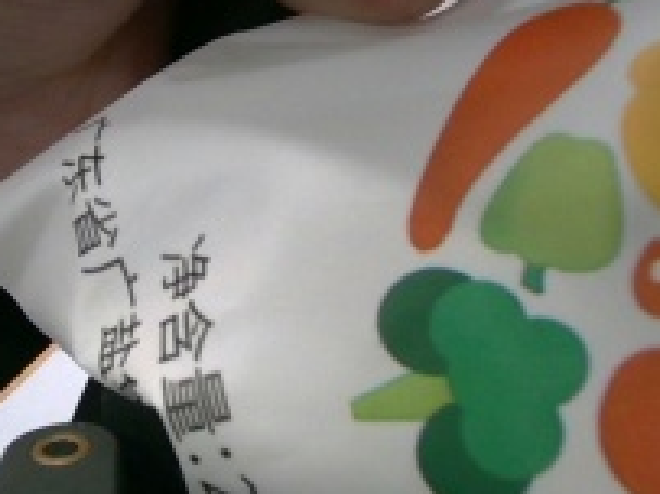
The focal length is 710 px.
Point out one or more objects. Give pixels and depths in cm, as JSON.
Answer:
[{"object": "printed bag", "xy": [525, 307], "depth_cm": 6.5}]

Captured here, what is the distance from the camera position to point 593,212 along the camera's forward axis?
2.52 inches

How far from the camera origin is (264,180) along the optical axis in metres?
0.07

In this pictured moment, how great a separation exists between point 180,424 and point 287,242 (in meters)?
0.02

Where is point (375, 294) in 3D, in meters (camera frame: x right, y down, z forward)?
(0.004, 0.005, 0.068)

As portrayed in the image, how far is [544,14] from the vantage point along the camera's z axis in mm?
70

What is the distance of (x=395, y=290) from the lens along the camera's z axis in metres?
0.07

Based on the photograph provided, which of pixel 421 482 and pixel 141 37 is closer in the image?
pixel 421 482

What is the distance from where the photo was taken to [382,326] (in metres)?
0.07

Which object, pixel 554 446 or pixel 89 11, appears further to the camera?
pixel 89 11

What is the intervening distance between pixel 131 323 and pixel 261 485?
0.02 metres

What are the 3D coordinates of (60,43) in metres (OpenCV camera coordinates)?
(-0.036, -0.027, 0.092)

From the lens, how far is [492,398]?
0.06 meters

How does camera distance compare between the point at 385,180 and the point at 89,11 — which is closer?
the point at 385,180

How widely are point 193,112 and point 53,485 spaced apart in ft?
0.14

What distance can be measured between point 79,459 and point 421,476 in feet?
0.12

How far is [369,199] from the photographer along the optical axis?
0.230 feet

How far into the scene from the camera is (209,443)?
7.0 centimetres
